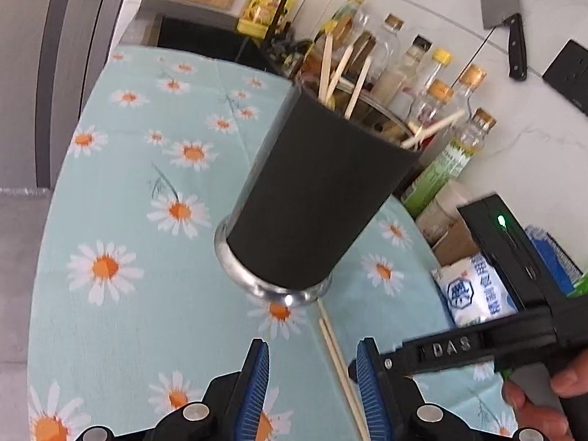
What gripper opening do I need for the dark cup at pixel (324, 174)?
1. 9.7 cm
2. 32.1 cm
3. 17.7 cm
1

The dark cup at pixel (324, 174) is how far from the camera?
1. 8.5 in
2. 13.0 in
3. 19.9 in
1

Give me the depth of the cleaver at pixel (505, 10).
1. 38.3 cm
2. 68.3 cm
1

